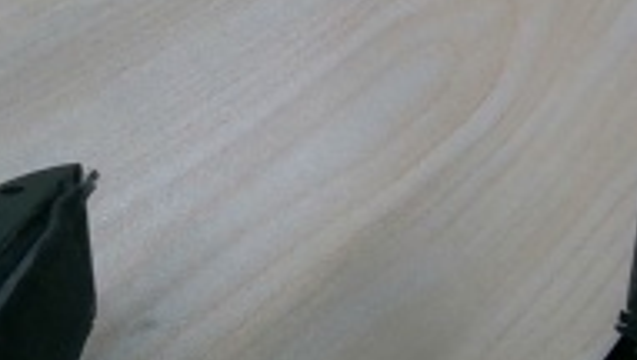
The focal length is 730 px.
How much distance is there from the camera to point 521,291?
133 mm

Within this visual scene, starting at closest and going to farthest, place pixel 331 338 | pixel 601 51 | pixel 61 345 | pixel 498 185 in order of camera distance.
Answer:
pixel 61 345 < pixel 331 338 < pixel 498 185 < pixel 601 51

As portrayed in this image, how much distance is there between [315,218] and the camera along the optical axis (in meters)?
0.13

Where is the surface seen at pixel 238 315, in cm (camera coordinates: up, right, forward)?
(-2.2, -1.3, 11.9)

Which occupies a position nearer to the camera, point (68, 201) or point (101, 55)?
point (68, 201)

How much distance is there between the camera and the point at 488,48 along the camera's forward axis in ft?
0.52

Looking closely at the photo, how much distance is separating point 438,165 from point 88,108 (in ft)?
0.22

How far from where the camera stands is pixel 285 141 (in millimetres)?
135

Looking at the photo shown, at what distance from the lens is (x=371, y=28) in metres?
0.15

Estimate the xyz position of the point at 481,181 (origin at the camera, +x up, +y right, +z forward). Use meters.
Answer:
(0.000, 0.032, 0.141)

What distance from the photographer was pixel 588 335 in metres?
0.13

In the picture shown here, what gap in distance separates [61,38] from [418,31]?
73mm

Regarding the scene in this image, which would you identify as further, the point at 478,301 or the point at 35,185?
the point at 478,301

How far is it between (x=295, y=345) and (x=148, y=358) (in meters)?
0.02

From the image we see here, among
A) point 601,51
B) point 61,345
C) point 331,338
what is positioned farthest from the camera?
point 601,51

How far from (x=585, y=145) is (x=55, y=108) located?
0.346ft

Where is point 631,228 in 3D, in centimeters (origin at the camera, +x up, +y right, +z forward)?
(-0.9, 6.2, 14.5)

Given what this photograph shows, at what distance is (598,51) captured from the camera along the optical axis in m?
0.17

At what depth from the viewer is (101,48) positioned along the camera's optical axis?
5.31 inches

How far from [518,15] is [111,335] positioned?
0.366 feet

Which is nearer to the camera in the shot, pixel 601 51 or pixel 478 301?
pixel 478 301

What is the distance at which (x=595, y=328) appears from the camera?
0.13 meters

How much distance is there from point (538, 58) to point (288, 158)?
2.52 inches
